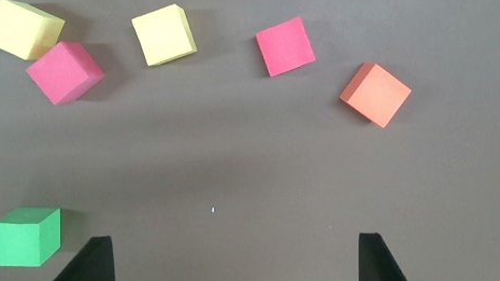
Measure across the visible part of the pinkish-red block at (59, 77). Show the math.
Actual span ≈ 7.4 cm
Opposite edges: (43, 91), (88, 54)
Span in pixels = √((88 - 43)² + (91 - 54)²) = 58 px
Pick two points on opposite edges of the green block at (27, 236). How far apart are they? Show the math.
Actual span ≈ 8.0 cm
Opposite edges: (27, 208), (27, 266)
Span in pixels = 266 - 208 = 58 px
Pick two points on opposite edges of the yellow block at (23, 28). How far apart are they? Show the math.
Actual span ≈ 6.4 cm
Opposite edges: (13, 53), (33, 8)
Span in pixels = √((33 - 13)² + (53 - 8)²) = 49 px
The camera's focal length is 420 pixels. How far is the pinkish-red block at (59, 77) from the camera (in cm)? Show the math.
Depth = focal length · actual span / span in pixels = 420 · 7.4 / 58 = 53.6 cm
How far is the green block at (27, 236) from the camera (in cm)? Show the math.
Depth = focal length · actual span / span in pixels = 420 · 8.0 / 58 = 57.9 cm
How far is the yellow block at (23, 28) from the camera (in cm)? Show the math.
Depth = focal length · actual span / span in pixels = 420 · 6.4 / 49 = 54.9 cm
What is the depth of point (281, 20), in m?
0.587
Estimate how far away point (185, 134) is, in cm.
59.9
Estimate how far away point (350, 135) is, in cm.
60.0
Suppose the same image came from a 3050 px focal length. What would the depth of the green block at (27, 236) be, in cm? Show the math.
Depth = focal length · actual span / span in pixels = 3050 · 8.0 / 58 = 420.7 cm
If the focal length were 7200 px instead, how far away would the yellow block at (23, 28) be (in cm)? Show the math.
Depth = focal length · actual span / span in pixels = 7200 · 6.4 / 49 = 940.4 cm
